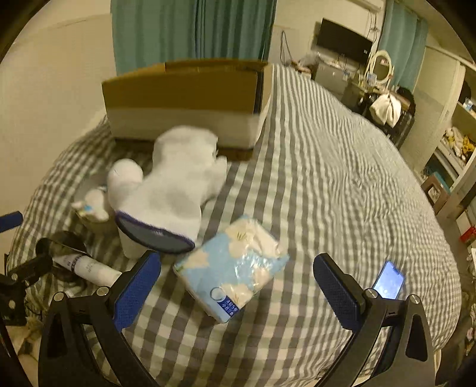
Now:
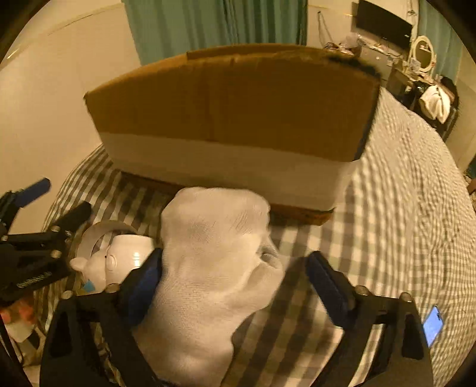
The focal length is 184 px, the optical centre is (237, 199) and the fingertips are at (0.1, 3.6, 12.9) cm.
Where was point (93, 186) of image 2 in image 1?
[91, 150]
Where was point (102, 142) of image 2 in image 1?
[106, 117]
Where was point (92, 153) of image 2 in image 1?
[88, 132]
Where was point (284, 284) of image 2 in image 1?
[225, 184]
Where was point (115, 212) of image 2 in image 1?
[109, 165]
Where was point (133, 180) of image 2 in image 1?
[124, 145]
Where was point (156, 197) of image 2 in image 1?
[139, 155]
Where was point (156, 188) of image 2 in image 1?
[140, 149]
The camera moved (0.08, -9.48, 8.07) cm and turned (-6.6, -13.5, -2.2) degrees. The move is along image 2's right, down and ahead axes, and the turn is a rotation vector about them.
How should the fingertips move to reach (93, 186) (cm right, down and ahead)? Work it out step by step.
Match in image 1: (91, 150)
Lens distortion: too large to triangulate
Estimated depth ≈ 16.6 cm
Right of the camera ≈ -17.0 cm
Down from the camera ≈ -1.5 cm
Offset = (right, down, depth) − fingertips = (-17.0, -1.5, 16.6) − (0.1, 3.6, 12.9) = (-17.1, -5.1, 3.7) cm
Between the fingers? no
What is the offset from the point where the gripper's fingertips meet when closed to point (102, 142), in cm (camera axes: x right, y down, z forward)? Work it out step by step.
Match in image 1: (106, 117)
Lens distortion: too large to triangulate
Estimated depth ≈ 13.3 cm
Right of the camera ≈ -12.8 cm
Down from the camera ≈ -5.4 cm
Offset = (right, down, depth) − fingertips = (-12.8, -5.4, 13.3) − (0.1, 3.6, 12.9) = (-12.9, -9.0, 0.4) cm
Between the fingers? no
